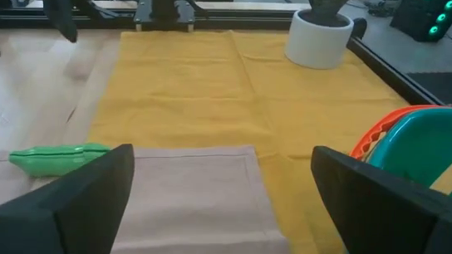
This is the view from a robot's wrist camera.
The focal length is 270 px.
(1) Relative to the hand, does the tupperware at [415, 149] fall on the left or right?
Solution: right
